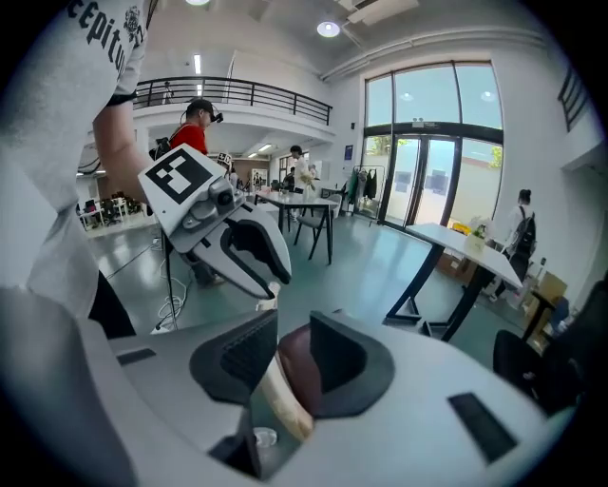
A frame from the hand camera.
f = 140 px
| camera range to the spot at pixel (x=179, y=233) (feet) | 0.4 |
| camera range to the spot at pixel (x=292, y=110) (feet) | 11.3 |
| camera range to the spot at pixel (x=202, y=295) (feet) | 3.6 |
| camera range to the spot at pixel (x=354, y=134) (feet) | 11.7 |
